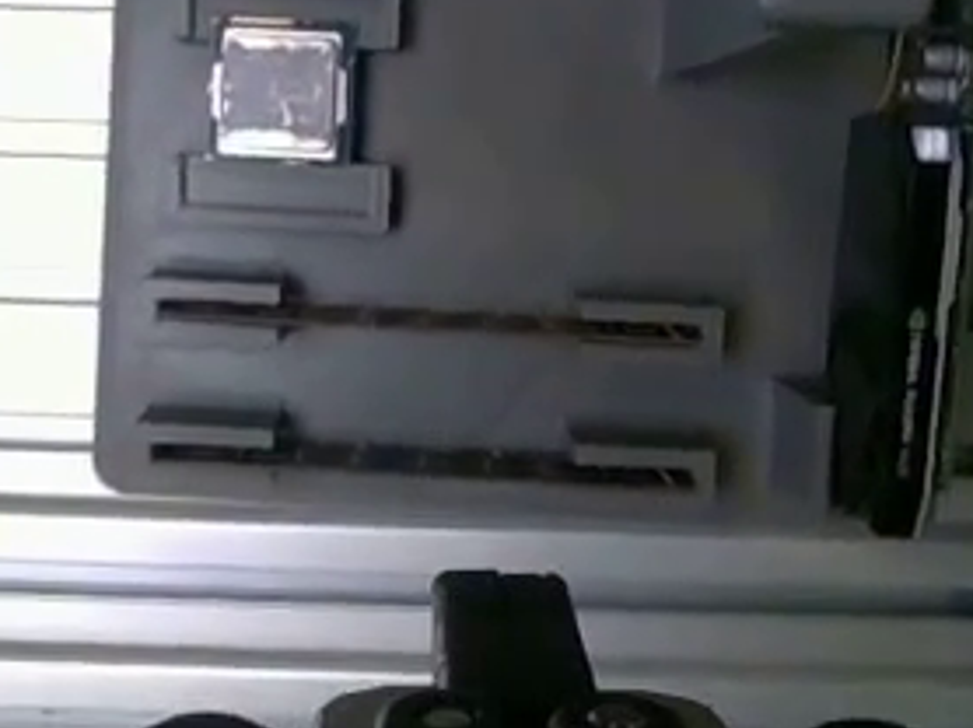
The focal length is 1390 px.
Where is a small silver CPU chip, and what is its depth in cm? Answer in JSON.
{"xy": [281, 71], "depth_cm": 35.1}
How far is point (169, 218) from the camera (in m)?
0.36
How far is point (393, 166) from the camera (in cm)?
36.2
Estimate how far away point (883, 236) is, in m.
0.30
